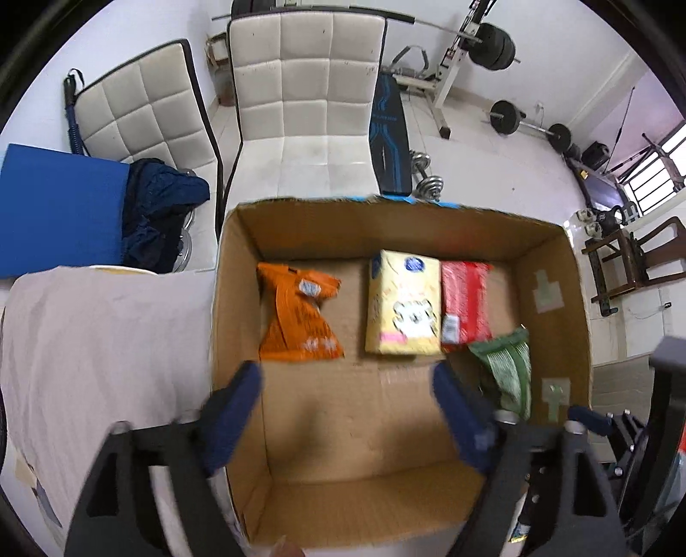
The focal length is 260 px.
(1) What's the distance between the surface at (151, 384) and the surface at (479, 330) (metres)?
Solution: roughly 0.328 m
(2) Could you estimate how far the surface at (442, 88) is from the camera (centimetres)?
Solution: roughly 114.2 cm
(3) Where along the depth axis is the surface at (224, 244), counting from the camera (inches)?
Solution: roughly 5.8 in
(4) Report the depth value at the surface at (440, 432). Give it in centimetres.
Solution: roughly 21.8 cm
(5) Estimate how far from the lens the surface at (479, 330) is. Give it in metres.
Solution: roughly 0.220 m
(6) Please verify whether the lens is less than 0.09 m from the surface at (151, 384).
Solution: no
